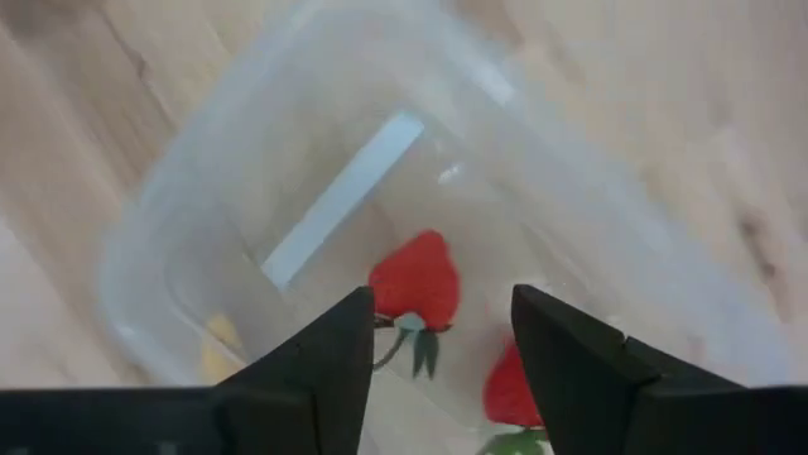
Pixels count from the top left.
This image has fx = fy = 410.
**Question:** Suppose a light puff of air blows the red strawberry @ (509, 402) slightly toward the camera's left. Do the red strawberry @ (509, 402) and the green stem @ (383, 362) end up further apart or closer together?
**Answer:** closer together

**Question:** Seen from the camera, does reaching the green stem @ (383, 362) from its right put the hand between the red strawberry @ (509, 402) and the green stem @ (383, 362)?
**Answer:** yes

